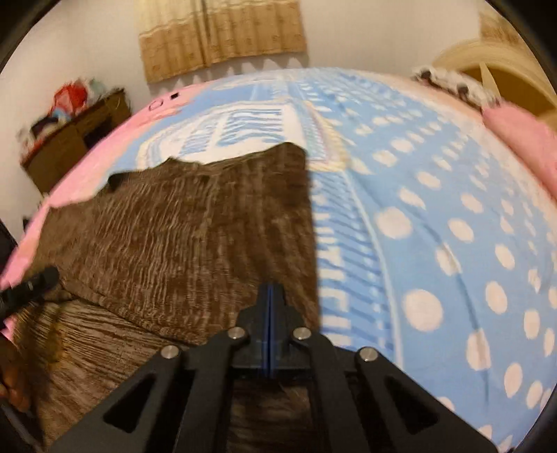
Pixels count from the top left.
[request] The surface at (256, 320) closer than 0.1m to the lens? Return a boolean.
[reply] True
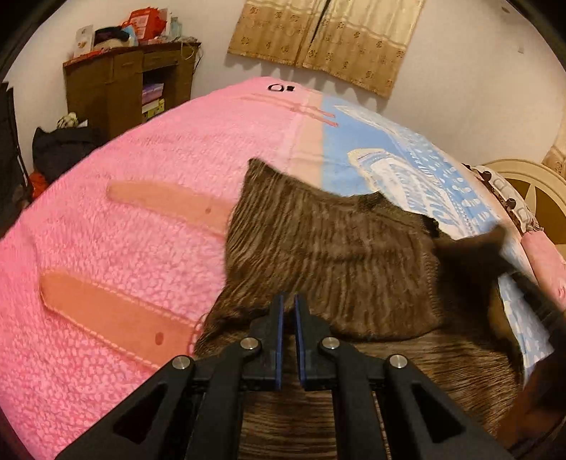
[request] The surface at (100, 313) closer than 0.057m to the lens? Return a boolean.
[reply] False
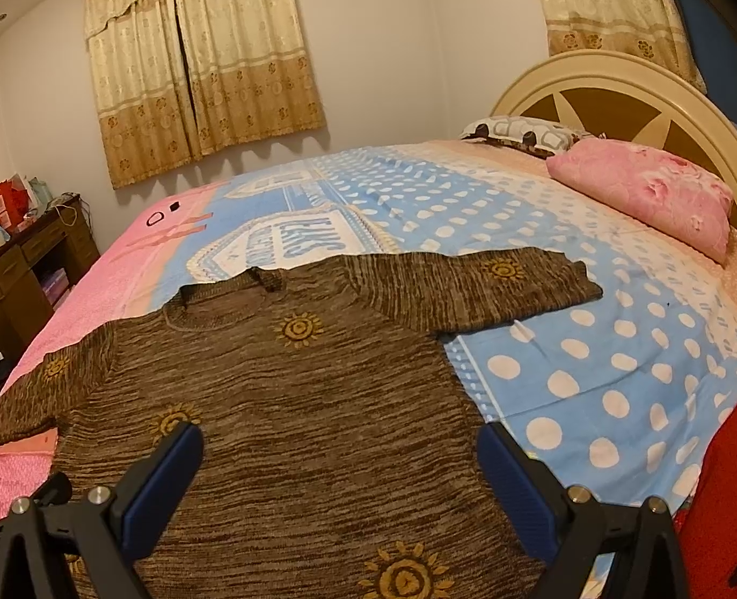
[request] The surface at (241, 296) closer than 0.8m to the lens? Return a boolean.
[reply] True
